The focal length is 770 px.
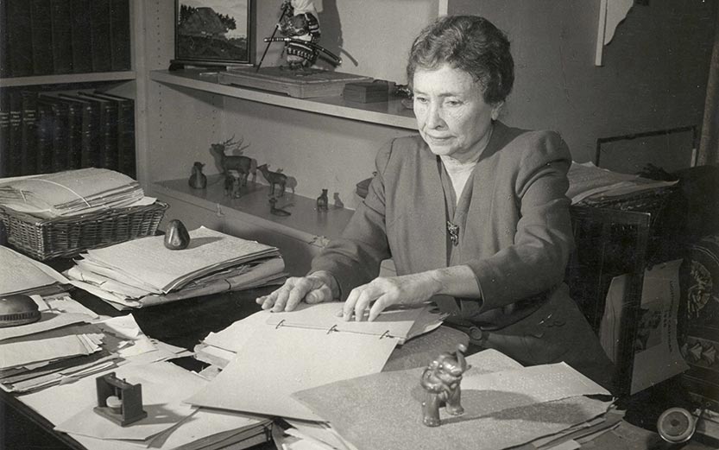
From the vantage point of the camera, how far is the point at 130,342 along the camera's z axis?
48.4 inches

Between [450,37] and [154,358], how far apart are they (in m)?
0.82

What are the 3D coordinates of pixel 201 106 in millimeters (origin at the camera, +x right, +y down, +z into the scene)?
(-676, -506, 3309)

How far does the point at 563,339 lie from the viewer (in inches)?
61.4

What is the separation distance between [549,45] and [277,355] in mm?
1452

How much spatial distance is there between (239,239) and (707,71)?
146 centimetres

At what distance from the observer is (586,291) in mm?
1799

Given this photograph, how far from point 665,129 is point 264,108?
5.22 ft

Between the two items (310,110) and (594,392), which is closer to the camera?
(594,392)

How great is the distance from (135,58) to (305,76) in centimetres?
84

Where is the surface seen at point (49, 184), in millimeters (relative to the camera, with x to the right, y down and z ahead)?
(-706, -92, 1761)

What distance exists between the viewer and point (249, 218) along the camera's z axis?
9.31ft

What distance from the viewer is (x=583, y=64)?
227 cm

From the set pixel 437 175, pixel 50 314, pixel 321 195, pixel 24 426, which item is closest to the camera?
pixel 24 426

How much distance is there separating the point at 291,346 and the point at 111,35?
216 cm

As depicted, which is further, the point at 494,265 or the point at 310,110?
the point at 310,110

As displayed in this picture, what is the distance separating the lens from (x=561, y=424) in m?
0.91

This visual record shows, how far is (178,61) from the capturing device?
10.1 feet

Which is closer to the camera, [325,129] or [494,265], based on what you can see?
[494,265]

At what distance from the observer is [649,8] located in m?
2.29

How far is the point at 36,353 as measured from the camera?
112 centimetres

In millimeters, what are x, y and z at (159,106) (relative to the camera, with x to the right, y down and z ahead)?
(-814, -481, 3145)

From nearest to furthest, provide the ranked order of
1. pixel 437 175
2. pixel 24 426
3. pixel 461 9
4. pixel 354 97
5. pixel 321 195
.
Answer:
pixel 24 426, pixel 437 175, pixel 461 9, pixel 354 97, pixel 321 195
